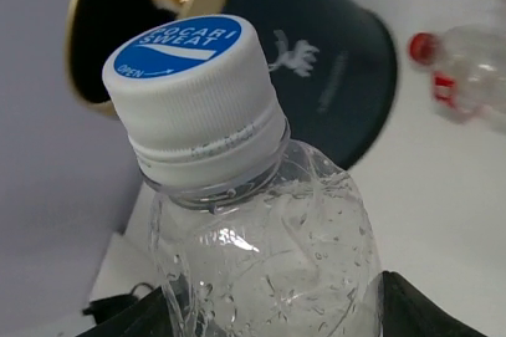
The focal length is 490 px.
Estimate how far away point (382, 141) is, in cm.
53.8
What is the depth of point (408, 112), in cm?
52.2
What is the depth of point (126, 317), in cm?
10.6
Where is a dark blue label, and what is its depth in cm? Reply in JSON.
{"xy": [172, 47], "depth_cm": 11.0}
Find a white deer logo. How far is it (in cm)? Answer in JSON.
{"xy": [301, 59], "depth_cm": 43.3}
